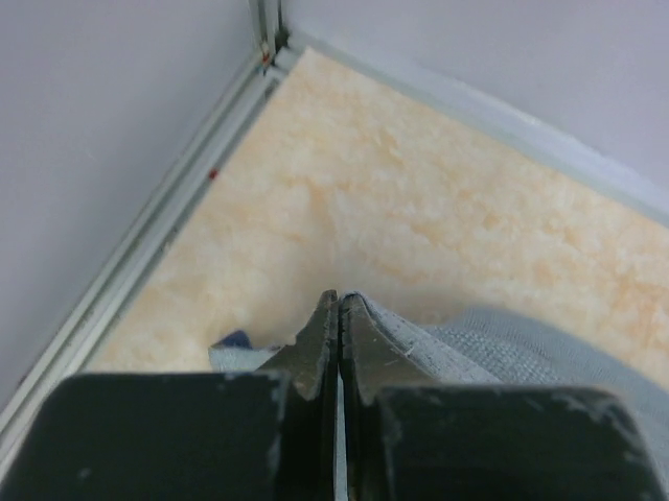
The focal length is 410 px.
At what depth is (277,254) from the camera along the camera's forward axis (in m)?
0.39

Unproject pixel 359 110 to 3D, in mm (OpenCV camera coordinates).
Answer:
(21, -152, 438)

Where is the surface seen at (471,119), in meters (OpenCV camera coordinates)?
(0.145, -0.145, 0.447)

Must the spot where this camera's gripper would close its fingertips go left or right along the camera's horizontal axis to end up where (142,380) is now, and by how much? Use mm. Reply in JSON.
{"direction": "left", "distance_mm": 18}

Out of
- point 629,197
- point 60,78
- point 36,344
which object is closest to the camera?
point 60,78

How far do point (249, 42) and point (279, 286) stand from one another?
0.940 ft

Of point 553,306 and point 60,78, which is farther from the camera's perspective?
point 553,306

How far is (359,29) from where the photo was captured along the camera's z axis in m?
0.44

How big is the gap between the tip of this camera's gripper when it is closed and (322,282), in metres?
0.23

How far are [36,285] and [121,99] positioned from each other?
168 mm

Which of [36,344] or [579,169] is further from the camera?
[579,169]

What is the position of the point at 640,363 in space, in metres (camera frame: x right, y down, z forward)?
(0.288, 0.108, 0.386)

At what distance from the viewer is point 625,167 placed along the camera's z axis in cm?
43.0

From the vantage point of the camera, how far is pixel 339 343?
0.10 meters

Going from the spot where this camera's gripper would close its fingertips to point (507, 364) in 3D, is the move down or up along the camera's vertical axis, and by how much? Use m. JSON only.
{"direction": "down", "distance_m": 0.081}

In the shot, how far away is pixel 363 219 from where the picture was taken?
403 millimetres

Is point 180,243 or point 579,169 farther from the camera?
point 579,169

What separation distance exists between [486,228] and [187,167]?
310mm

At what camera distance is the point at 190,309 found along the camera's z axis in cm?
36.6

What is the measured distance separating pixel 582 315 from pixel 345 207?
255 mm

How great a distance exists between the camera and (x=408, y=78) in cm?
45.3

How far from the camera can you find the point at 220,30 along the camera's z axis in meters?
0.40

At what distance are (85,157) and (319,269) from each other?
21.4 cm

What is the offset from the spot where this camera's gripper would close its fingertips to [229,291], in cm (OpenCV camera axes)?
(-10.2, 1.8, 22.4)

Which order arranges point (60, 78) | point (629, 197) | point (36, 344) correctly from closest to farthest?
point (60, 78)
point (36, 344)
point (629, 197)

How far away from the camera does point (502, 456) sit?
0.03 meters

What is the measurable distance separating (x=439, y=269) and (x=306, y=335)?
31.0 cm
